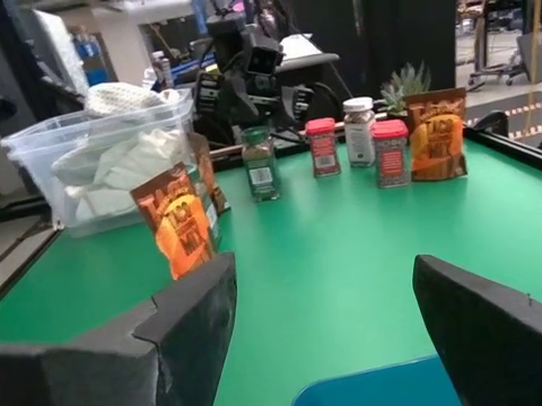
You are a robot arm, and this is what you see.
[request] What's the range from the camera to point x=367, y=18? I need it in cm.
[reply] 219.9 cm
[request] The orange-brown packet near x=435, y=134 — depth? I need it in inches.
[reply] 19.0 in
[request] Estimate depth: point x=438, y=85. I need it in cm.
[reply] 229.6 cm
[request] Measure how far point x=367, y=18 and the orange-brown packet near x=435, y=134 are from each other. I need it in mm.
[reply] 2036 mm
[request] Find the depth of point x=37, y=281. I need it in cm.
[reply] 50.4 cm
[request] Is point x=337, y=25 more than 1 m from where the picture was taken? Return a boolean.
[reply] true
